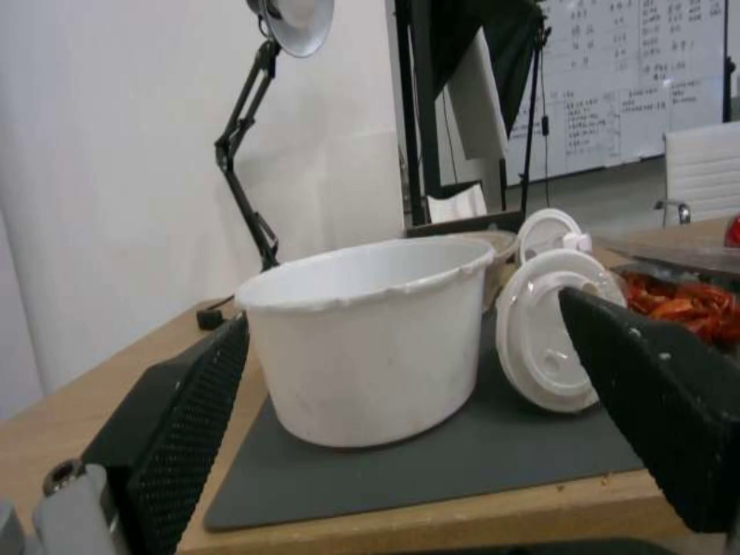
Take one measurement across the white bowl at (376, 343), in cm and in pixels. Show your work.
Real size ~ 16.6 cm
Endpoints: (263, 366), (479, 323)
Size in pixels = sqrt((479 - 263)**2 + (366 - 323)**2) = 220 px
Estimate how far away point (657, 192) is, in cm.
282.8
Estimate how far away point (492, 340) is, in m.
0.401
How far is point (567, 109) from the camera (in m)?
2.492
